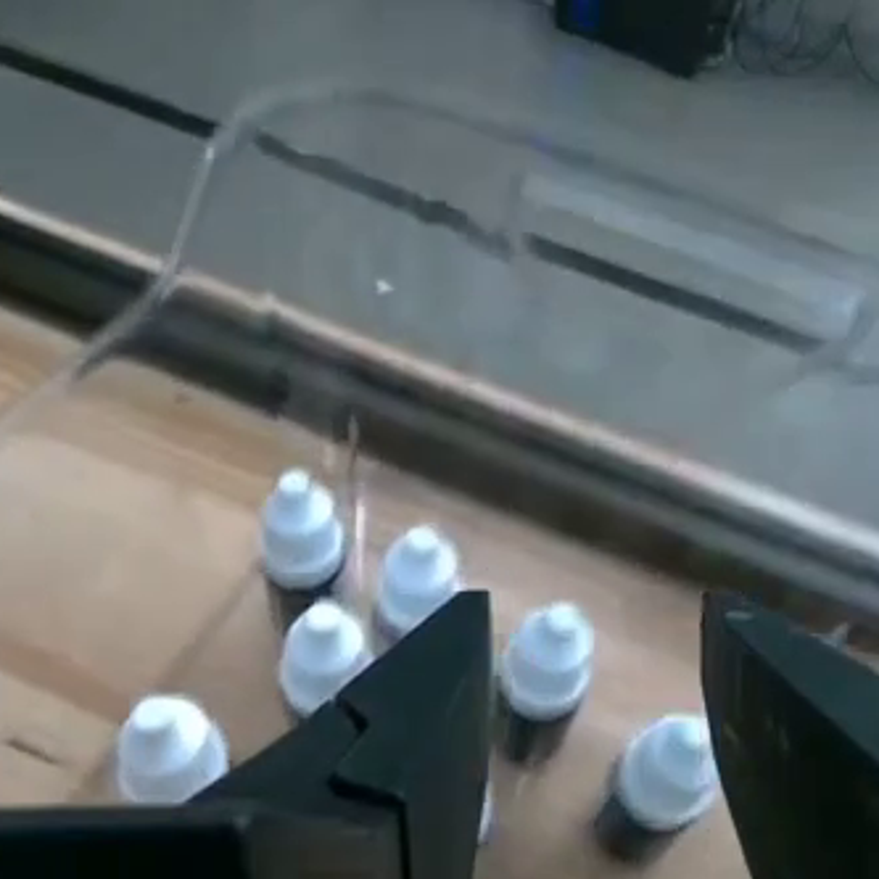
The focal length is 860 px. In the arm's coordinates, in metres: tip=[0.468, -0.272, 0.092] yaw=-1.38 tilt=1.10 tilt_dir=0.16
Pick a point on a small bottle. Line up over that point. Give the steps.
Small bottle: at (658, 801)
Where the gripper would land: (546, 871)
Offset right in the picture ~ 0.019 m
Offset up in the picture ~ 0.003 m
Picture right, in the arm's axes = (cos(yaw), sin(yaw)) = (cos(-1.38), sin(-1.38)) = (0.190, -0.982)
Picture up, in the arm's axes = (-sin(yaw), cos(yaw)) = (0.982, 0.190)
Move = offset right * picture right + offset up * picture up = 0.019 * (0.190, -0.982) + 0.003 * (0.982, 0.190) = (0.007, -0.018) m
Goal = tip + move = (0.468, -0.272) + (0.007, -0.018) = (0.475, -0.290) m
Length of the move = sqrt(0.007**2 + (-0.018)**2) = 0.019 m
Lined up before moving (within 0.02 m)? 0.019 < 0.02, so yes
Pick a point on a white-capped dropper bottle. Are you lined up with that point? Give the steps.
White-capped dropper bottle: at (325, 650)
Where the gripper would land: (546, 871)
Offset right in the picture ~ -0.045 m
Offset up in the picture ~ 0.025 m
Picture right, in the arm's axes = (cos(yaw), sin(yaw)) = (cos(-1.38), sin(-1.38)) = (0.190, -0.982)
Picture up, in the arm's axes = (-sin(yaw), cos(yaw)) = (0.982, 0.190)
Move = offset right * picture right + offset up * picture up = -0.045 * (0.190, -0.982) + 0.025 * (0.982, 0.190) = (0.016, 0.049) m
Goal = tip + move = (0.468, -0.272) + (0.016, 0.049) = (0.484, -0.223) m
Length of the move = sqrt(0.016**2 + 0.049**2) = 0.052 m
Lined up (within 0.02 m)? 0.052 >= 0.02, so no
